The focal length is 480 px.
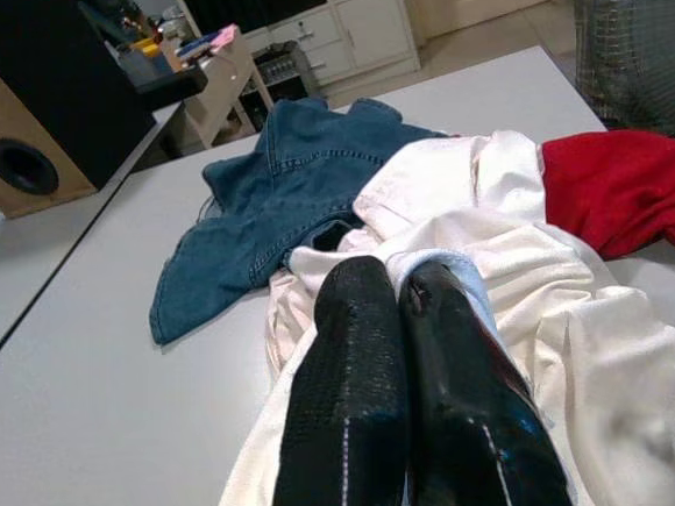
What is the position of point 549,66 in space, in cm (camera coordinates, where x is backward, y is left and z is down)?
(-60.8, -28.2, -24.8)

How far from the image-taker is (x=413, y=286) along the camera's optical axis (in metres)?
0.081

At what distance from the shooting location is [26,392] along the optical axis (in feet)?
1.635

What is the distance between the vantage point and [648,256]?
1.129 feet

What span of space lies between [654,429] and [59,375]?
20.60 inches

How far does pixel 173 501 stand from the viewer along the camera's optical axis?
34.2 centimetres

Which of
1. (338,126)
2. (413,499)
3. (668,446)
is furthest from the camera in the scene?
(338,126)

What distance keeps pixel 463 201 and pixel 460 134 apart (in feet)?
0.900

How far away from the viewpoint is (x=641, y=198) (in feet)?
1.139

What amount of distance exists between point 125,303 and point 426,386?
1.813 feet

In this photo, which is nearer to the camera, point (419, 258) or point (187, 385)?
point (419, 258)

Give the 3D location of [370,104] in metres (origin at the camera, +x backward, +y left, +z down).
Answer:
(-0.583, -0.041, -0.186)

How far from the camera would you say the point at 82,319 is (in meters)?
0.559

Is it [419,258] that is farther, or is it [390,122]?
[390,122]

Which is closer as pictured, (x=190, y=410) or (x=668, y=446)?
(x=668, y=446)

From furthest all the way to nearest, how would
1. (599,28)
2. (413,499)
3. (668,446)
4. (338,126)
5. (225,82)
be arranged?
(225,82)
(599,28)
(338,126)
(668,446)
(413,499)

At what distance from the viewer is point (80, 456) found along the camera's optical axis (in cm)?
40.5

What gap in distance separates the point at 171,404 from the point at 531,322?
0.308m

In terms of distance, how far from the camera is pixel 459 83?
664 millimetres

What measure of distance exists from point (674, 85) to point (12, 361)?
0.956m

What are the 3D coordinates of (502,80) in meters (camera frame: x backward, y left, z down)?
(-0.625, -0.224, -0.234)

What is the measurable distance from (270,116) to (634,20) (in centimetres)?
54.9

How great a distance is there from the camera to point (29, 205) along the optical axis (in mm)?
860
